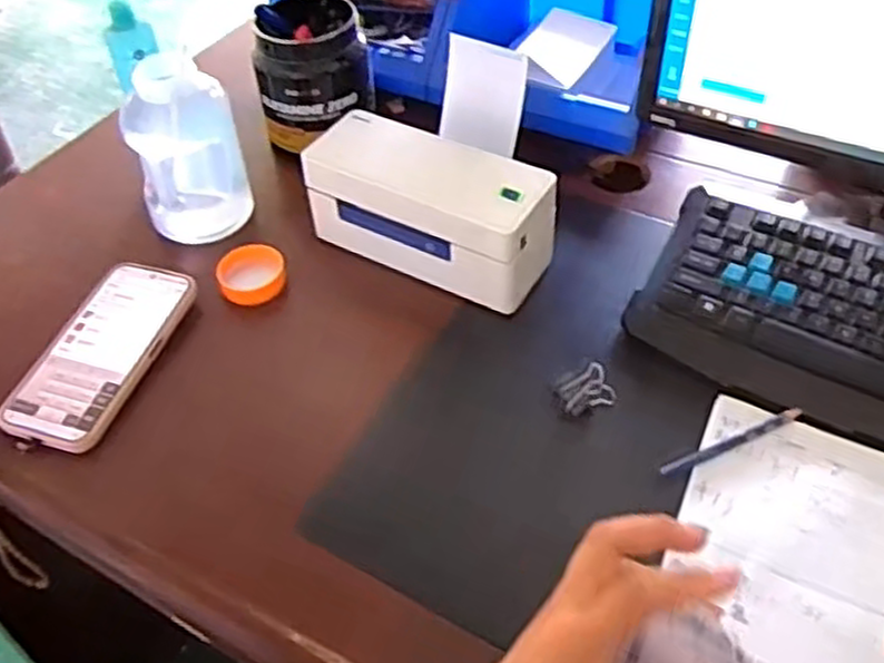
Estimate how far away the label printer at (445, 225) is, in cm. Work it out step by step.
Edges: (300, 161), (554, 251)
Real size ≈ 22.5 cm
Size in pixels = √((554 − 300)² + (251 − 161)²) = 269 px
Focal length ≈ 840 px
Depth = focal length × real size ÷ size in pixels = 840 × 22.5 ÷ 269 = 70.3 cm
